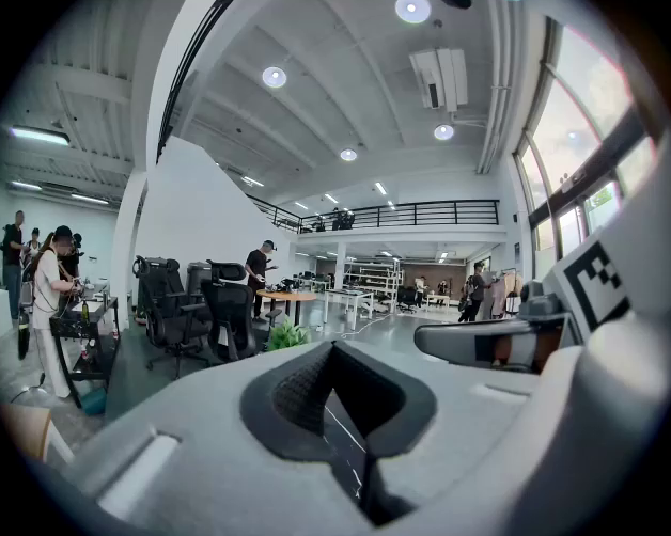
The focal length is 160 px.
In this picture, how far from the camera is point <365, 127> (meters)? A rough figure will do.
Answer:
around 4.25 meters
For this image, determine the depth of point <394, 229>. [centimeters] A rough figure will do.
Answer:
around 504 centimeters
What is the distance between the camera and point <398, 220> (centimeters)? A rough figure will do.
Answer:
around 526 centimeters
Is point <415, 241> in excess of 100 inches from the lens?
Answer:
yes
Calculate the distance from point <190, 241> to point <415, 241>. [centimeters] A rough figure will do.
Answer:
around 586 centimeters
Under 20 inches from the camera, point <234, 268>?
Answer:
no
